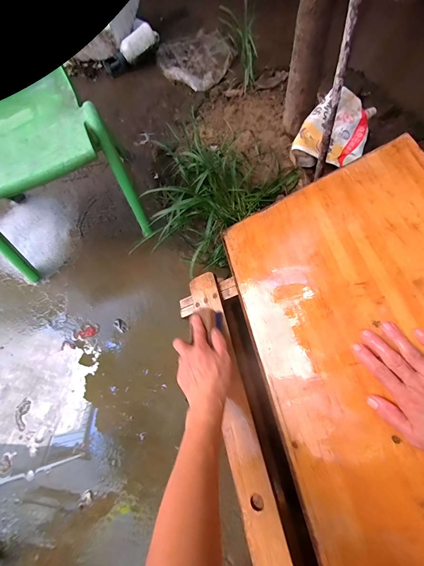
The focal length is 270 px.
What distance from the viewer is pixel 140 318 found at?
59.8cm

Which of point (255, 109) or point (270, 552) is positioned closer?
point (270, 552)

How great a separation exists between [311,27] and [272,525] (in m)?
0.838

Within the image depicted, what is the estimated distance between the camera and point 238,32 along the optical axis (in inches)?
27.95

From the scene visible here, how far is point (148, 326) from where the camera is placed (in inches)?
23.16

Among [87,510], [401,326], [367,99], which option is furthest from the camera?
[367,99]

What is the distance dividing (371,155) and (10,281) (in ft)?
2.602

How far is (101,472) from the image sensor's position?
489 mm

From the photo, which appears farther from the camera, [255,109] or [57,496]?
[255,109]

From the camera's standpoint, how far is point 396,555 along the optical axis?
312 millimetres

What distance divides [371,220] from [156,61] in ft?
3.132

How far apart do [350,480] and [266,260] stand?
1.097ft

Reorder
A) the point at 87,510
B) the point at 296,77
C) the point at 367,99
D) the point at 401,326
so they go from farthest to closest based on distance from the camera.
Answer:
the point at 367,99 → the point at 296,77 → the point at 87,510 → the point at 401,326

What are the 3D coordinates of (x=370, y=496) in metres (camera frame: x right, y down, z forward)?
(0.195, 0.262, 0.337)

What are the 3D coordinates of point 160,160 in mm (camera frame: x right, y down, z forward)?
(-136, -328, 731)

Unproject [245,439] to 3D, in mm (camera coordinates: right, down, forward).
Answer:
(54, 247, 432)

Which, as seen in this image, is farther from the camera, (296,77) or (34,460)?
(296,77)

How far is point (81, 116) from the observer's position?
0.485 m

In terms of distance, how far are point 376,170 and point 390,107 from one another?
0.471m

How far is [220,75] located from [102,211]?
61.2cm

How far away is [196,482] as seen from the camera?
281 millimetres

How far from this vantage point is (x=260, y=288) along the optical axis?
1.579 ft

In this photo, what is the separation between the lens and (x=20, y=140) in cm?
49.6
